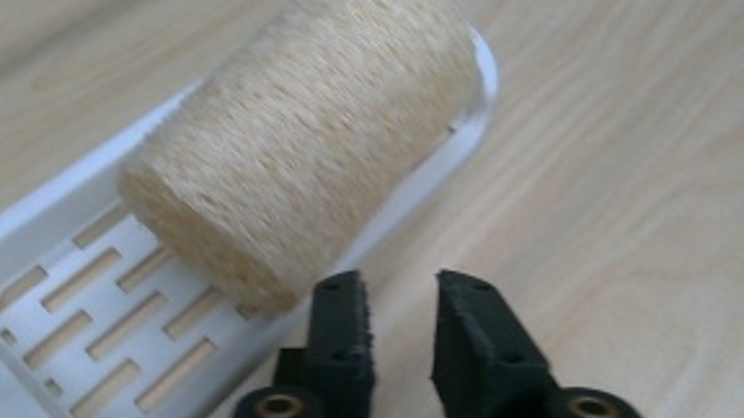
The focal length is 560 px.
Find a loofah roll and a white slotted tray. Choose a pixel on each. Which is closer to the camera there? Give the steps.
Loofah roll: at (262, 174), depth ≈ 10.5 cm
White slotted tray: at (68, 303), depth ≈ 13.8 cm
Depths: 10.5 < 13.8
Answer: loofah roll
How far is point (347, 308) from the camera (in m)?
0.089
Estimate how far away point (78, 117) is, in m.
0.166
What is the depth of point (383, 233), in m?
0.149
